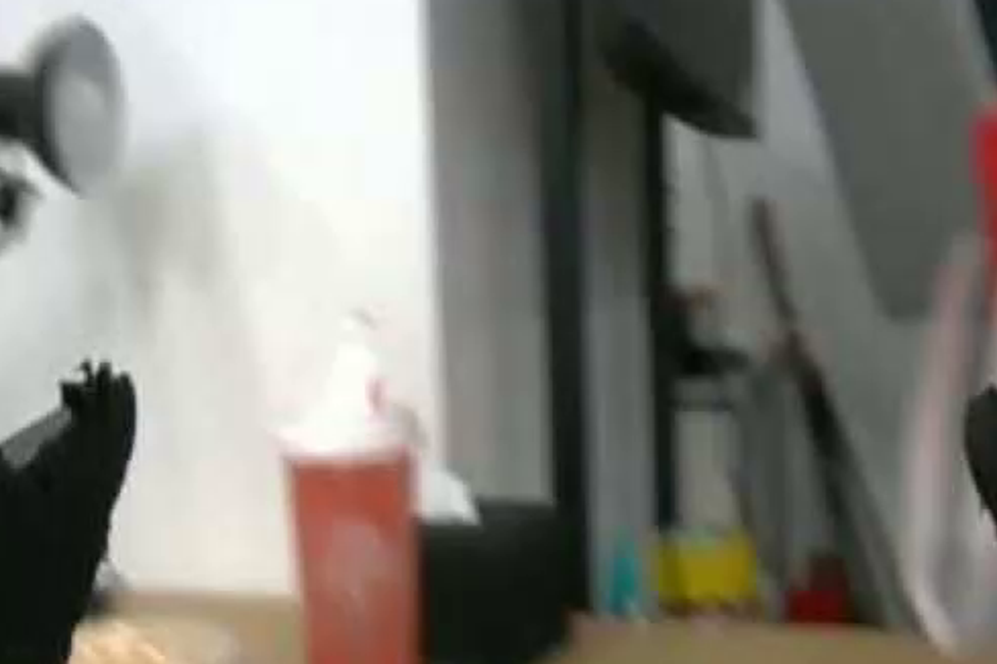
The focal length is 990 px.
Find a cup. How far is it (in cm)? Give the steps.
Location: (351, 500)
Edges: (307, 642), (417, 637)
Apparent size = sqrt((417 - 307)^2 + (642 - 637)^2) = 110 px
True size: about 6.5 cm
Depth = focal length * true size / apparent size = 990 * 6.5 / 110 = 58.5 cm
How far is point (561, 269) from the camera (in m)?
1.08
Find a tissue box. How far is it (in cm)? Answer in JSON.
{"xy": [494, 571], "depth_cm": 78.4}
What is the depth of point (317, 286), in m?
1.05
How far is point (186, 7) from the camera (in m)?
1.10
